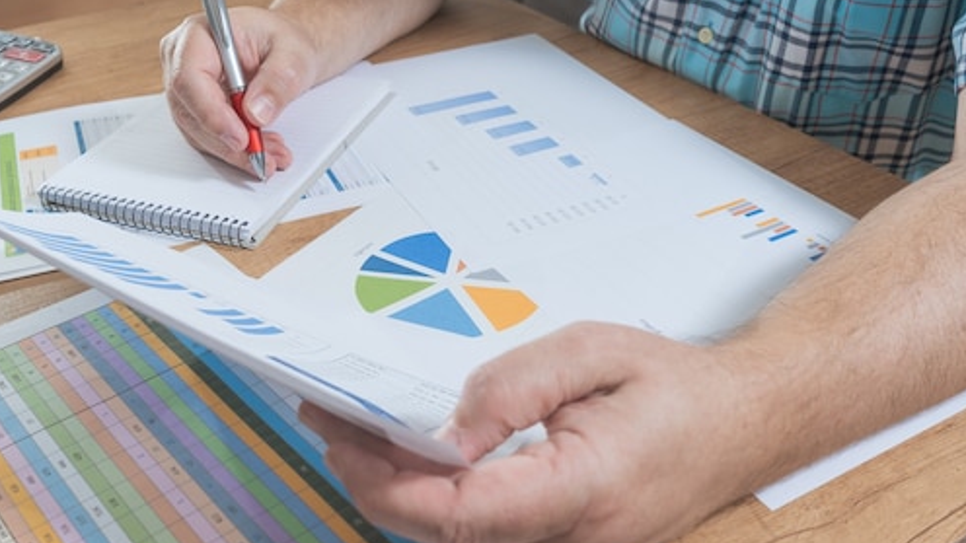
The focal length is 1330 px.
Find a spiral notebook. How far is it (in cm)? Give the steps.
Pixel: (203, 181)
Endpoints: (47, 209), (386, 100)
Span in the image = √((386 − 47)² + (209 − 100)²) = 356 px
Physical span ≈ 19.5 cm
Depth = focal length × physical span ÷ span in the image = 1330 × 19.5 ÷ 356 = 72.9 cm
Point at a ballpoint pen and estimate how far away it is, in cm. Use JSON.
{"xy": [228, 59], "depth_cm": 73.5}
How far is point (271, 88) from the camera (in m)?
0.75
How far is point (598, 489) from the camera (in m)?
0.51
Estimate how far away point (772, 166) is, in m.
0.74
